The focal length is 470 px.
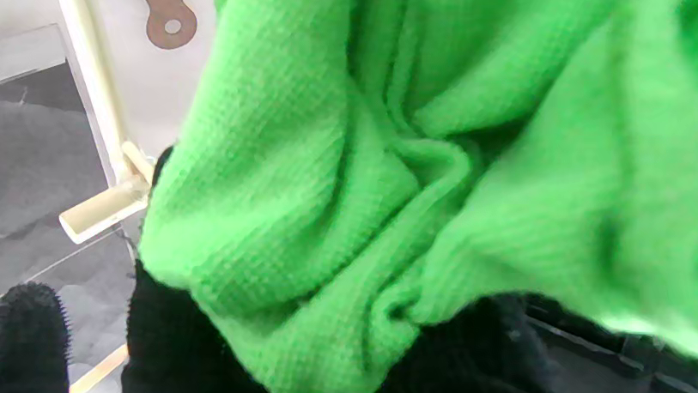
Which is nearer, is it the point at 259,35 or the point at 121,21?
the point at 259,35

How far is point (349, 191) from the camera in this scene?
73 mm

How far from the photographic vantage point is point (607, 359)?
2.726 metres

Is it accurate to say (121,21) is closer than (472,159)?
No

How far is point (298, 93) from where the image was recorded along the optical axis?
0.228 feet

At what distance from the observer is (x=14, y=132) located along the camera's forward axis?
36.8cm

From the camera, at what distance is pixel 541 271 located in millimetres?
65

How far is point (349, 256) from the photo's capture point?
0.074 meters

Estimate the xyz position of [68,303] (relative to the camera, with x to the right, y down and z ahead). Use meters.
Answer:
(-0.285, 0.108, 0.432)

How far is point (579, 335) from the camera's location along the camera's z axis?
2.840 m

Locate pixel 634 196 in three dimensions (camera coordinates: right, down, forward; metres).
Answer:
(0.032, 0.000, 0.061)

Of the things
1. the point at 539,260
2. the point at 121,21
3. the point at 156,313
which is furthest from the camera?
the point at 121,21

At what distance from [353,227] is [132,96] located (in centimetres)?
46.0

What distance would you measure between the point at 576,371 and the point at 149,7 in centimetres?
283.5

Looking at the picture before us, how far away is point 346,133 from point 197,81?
49.8cm

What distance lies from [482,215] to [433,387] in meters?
0.027

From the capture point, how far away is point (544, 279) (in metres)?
0.066

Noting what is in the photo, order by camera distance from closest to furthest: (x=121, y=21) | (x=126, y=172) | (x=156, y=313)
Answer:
(x=156, y=313), (x=126, y=172), (x=121, y=21)

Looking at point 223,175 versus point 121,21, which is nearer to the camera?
point 223,175

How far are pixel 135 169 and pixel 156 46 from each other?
0.316m

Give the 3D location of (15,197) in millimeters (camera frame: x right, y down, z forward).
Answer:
(-297, 0, 376)

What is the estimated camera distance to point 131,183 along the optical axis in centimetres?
20.8

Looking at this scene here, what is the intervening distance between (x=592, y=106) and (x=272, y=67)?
0.136ft
